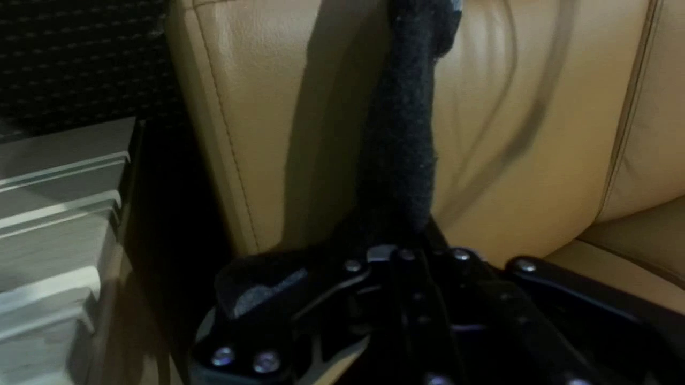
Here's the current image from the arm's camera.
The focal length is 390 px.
At which pixel can you see an armrest, and how far away, in m? Not visible? Then just say N/A. -> (257,117), 0.180m
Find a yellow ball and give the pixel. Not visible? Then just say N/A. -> N/A
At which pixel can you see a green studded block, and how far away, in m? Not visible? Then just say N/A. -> N/A
